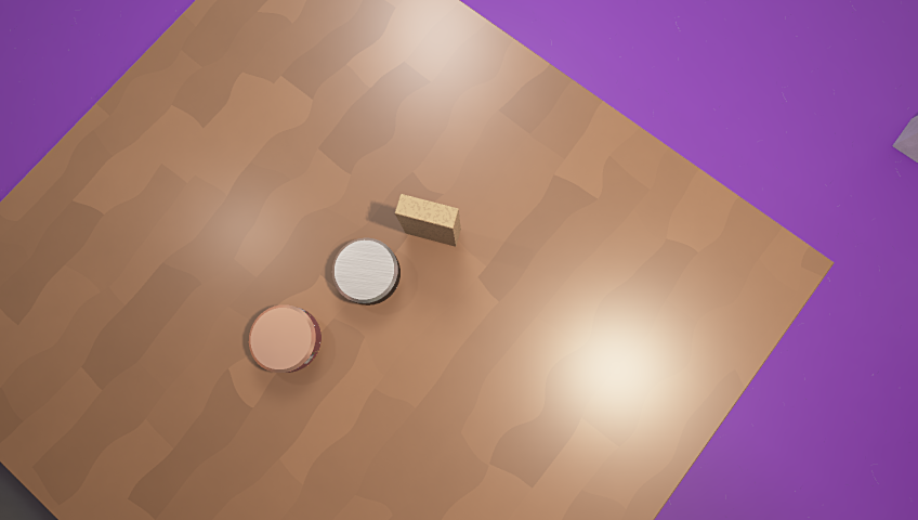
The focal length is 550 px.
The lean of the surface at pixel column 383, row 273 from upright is 90 deg.
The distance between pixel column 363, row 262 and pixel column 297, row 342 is 0.129 meters.
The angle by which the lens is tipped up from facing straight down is 11 deg.
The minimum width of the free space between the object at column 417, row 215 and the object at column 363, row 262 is 0.030 meters.
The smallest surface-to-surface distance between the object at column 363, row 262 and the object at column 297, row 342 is 0.049 meters.
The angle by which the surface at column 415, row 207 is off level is 0 deg.
